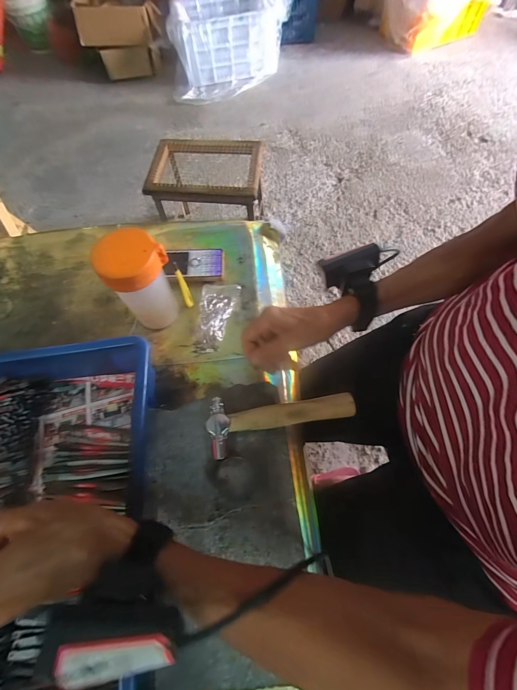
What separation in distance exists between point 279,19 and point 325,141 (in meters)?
0.826

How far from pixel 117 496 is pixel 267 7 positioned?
2265 mm

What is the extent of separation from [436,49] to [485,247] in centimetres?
222.1

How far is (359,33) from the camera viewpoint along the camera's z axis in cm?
186.8

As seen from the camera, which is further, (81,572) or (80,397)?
(80,397)

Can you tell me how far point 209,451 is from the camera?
0.310 metres

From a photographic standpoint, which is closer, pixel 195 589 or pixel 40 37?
pixel 195 589

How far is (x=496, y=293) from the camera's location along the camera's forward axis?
0.707 feet

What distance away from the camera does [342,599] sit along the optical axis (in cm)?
19.1

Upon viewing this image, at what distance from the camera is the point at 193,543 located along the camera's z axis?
0.274 metres

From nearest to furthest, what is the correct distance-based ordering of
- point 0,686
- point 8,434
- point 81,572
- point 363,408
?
point 81,572 < point 0,686 < point 8,434 < point 363,408

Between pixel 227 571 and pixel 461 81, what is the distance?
2.297 meters

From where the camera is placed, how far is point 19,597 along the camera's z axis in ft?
0.582

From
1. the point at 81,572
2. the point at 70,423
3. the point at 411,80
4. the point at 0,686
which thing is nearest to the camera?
the point at 81,572

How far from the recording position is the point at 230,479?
277mm

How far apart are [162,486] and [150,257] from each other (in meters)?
0.237

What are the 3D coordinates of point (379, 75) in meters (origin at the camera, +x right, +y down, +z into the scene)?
(0.655, -1.454, 1.623)

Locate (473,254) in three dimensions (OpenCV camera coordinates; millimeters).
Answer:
(216, -91, 302)

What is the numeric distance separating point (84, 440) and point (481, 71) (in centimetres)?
241.1

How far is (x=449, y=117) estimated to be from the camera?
4.783 ft

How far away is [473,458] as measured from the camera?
23.0 centimetres

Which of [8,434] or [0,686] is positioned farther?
[8,434]

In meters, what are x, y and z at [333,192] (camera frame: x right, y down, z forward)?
(0.324, -0.654, 1.292)
